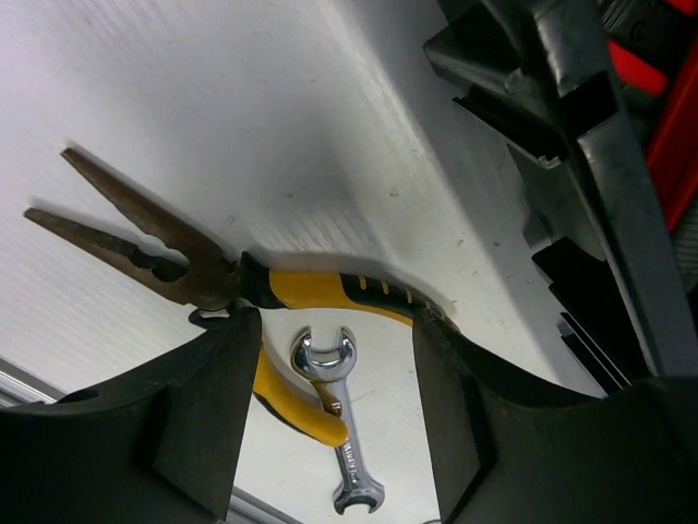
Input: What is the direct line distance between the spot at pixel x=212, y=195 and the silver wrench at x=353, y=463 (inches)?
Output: 6.8 inches
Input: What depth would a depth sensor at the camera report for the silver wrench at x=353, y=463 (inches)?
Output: 9.4 inches
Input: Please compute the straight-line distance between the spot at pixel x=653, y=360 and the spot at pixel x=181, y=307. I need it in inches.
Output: 5.9 inches
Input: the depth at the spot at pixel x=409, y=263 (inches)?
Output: 6.6 inches
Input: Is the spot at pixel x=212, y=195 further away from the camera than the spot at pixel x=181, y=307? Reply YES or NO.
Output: NO
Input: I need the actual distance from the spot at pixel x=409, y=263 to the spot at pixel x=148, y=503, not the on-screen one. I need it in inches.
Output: 4.7 inches
